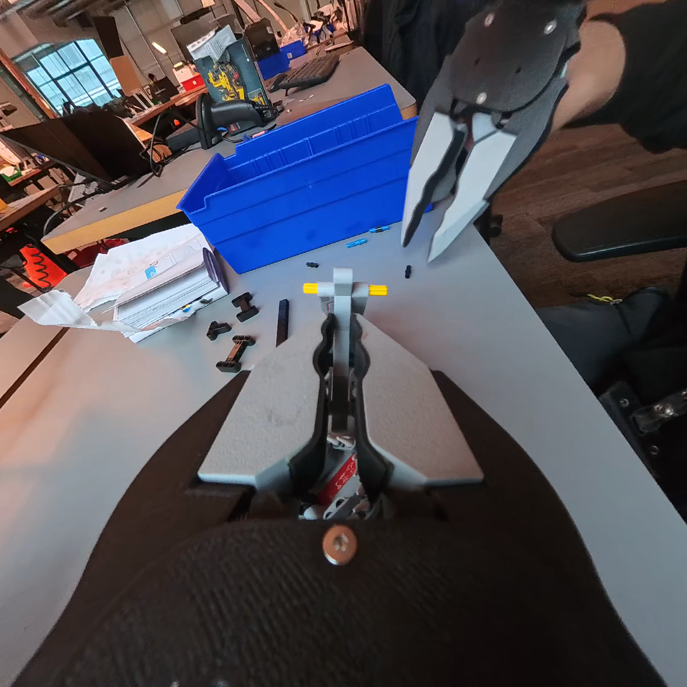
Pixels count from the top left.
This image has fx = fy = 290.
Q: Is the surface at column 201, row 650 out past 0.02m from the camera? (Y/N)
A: Y
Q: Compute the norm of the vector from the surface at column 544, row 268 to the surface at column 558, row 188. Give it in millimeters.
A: Just about 669mm.
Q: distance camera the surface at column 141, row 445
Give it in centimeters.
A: Around 24.5cm.
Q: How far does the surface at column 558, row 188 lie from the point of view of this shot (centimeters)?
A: It's about 147.7cm away.
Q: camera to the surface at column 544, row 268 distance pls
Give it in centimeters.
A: Roughly 114.7cm from the viewpoint.
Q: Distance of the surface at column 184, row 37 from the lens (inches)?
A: Roughly 182.0in.
